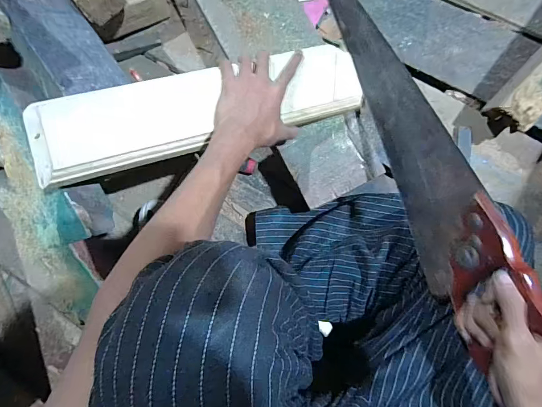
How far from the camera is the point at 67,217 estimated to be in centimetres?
44.6

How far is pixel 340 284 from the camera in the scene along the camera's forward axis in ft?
1.607

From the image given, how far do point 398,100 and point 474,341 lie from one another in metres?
0.292

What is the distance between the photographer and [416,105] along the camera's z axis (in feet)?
1.367

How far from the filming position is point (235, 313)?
0.167m

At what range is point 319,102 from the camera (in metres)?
0.479

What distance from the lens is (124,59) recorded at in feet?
2.149

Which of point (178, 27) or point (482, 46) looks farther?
point (178, 27)

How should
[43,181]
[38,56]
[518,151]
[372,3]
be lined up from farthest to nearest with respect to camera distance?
[372,3]
[518,151]
[38,56]
[43,181]

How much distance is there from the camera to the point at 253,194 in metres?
0.624

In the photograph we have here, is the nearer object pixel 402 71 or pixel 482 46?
pixel 402 71

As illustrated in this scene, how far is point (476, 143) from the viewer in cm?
57.7

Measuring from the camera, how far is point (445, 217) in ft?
1.267

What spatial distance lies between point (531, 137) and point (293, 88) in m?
0.423

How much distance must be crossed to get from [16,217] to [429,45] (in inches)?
31.31

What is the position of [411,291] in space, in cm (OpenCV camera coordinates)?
(19.0, 11.9, 45.7)

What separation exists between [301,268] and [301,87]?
0.267 metres

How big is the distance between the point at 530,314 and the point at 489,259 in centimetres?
5.8

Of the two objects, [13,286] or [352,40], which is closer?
[352,40]

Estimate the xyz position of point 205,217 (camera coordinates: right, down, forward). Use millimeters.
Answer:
(-63, 13, 324)

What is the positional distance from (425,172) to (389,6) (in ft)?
1.259

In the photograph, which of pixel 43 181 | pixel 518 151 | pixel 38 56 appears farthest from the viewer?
pixel 518 151

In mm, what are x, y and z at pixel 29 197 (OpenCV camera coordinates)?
(-342, -8, 478)
